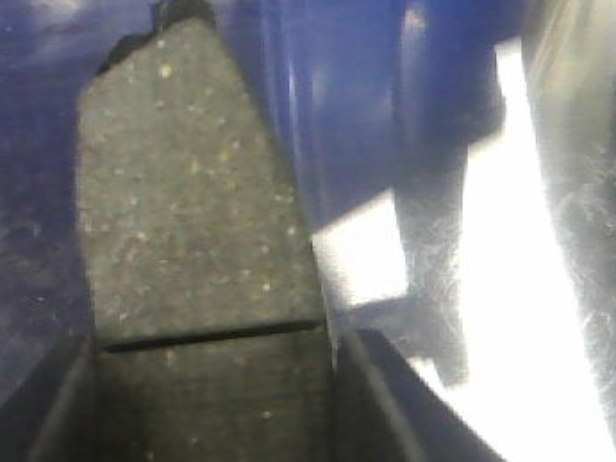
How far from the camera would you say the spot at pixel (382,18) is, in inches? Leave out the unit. 19.9
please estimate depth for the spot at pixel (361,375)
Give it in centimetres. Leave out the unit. 10.5
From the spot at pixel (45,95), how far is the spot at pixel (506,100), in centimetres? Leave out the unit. 23.8
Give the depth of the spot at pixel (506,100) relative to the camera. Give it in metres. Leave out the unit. 0.468
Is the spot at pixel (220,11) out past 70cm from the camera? no
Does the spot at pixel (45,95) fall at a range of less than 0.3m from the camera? no
